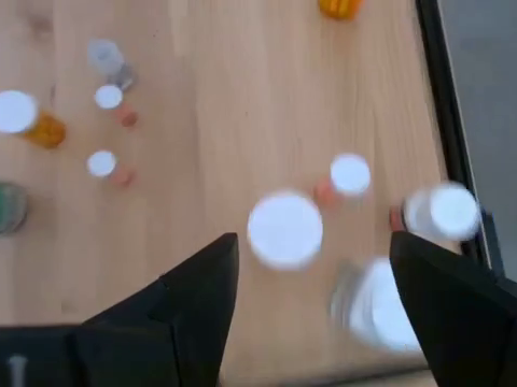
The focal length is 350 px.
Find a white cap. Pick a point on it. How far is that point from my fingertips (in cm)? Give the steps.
Where the fingertips would meet: at (318, 253), depth ≈ 10.9 cm
White cap: at (283, 225), depth ≈ 20.8 cm
Ahead = object depth − fingertip depth = 20.8 − 10.9 = 9.9 cm
Right of the fingertips ≈ -1.1 cm
Down from the fingertips ≈ 0.0 cm
Total distance = √(ahead² + right² + down²) = √(9.9² + (-1.1)² + 0.0²) = 10.0 cm
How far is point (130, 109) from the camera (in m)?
0.41
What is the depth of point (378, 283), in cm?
19.7
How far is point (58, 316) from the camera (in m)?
0.38
